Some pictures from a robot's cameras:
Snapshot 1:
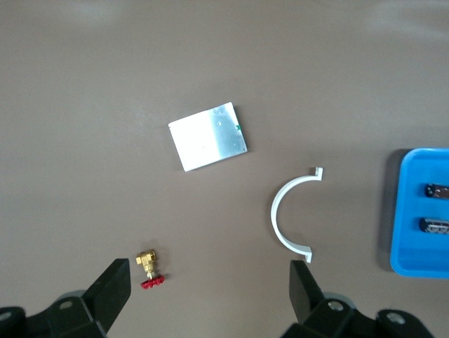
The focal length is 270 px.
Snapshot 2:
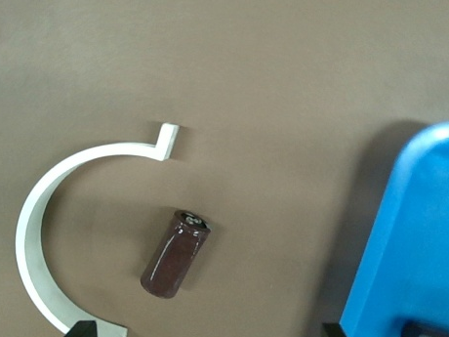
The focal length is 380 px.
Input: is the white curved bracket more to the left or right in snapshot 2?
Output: Left.
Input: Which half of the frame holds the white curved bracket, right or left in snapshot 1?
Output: Right.
